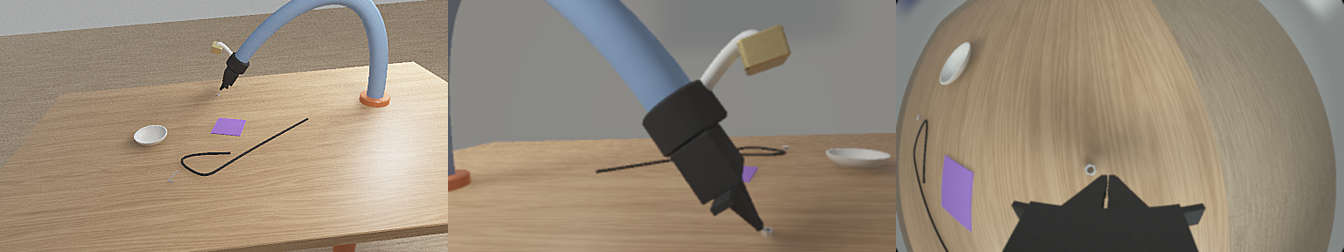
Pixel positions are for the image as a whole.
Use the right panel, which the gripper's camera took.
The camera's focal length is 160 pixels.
What lateral and vertical jog brings the TCP onto the line toward the bowl?
32.3 centimetres to the left, 14.6 centimetres up
With a tolerance of 4 centimetres, is the gripper pointed at the nut? Return a boolean.
true
The nut — how far ahead of the fingertips along the approach axis?
1.1 centimetres
Still short of the bowl after the jaws advance 6 centimetres straight ahead? Return a boolean.
true
